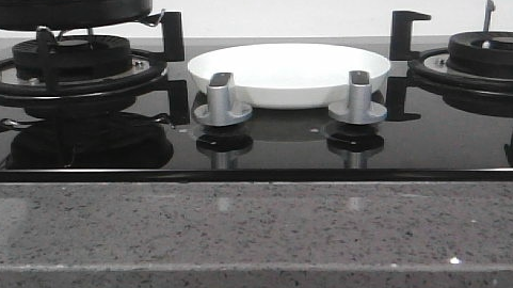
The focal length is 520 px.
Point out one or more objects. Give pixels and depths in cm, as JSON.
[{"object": "black frying pan", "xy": [85, 5], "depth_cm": 43.2}, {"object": "white round plate", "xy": [257, 67], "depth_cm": 55.8}, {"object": "black glass gas cooktop", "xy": [223, 141], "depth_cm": 36.0}]
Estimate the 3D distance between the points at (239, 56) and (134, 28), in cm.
31.3
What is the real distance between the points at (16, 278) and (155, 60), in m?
0.34
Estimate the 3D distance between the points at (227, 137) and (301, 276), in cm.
15.3
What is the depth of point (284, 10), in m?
0.77
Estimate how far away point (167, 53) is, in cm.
53.7
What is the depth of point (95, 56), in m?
0.48
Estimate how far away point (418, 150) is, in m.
0.84
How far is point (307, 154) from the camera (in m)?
0.86
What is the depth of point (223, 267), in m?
0.23
